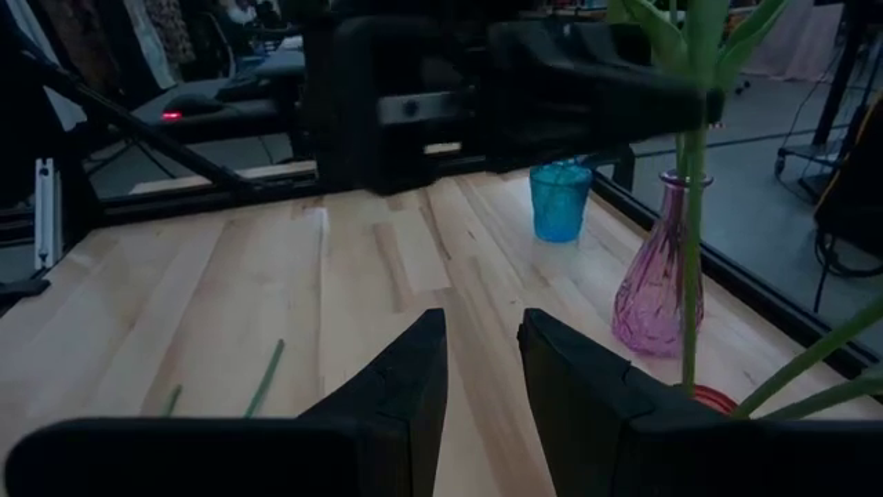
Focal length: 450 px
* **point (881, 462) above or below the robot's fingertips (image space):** below
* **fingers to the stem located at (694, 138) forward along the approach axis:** 6.8 cm
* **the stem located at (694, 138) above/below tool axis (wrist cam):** up 3.7 cm
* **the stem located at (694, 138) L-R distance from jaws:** right 7.8 cm
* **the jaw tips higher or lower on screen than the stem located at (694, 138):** lower
